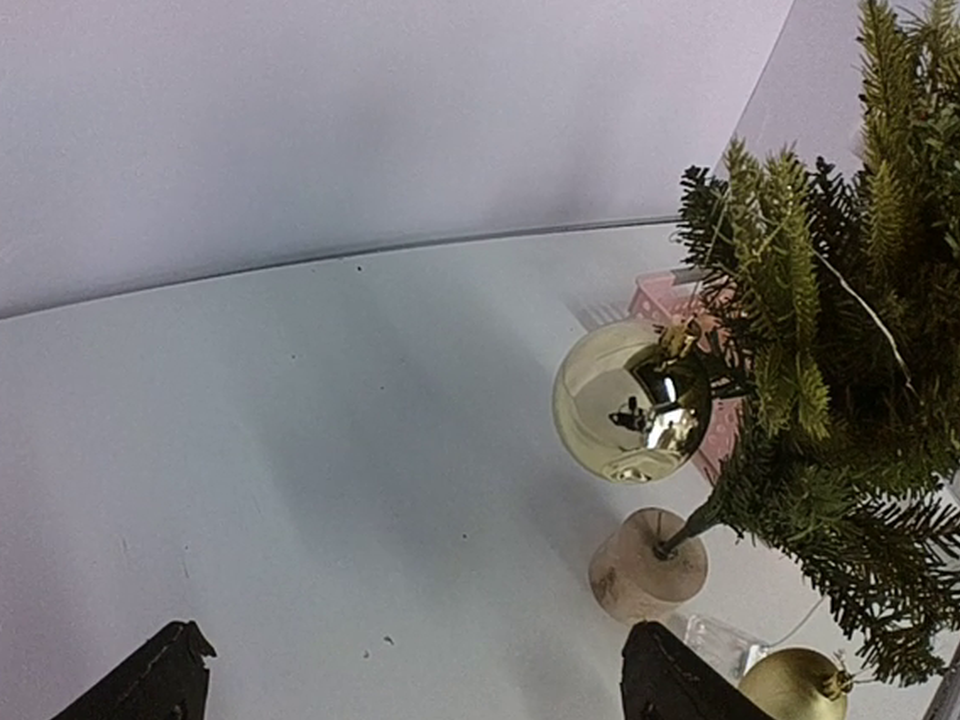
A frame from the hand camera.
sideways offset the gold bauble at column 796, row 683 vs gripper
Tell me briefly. Should be 16.6 centimetres to the right.
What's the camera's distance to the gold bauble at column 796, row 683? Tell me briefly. 18.8 centimetres.
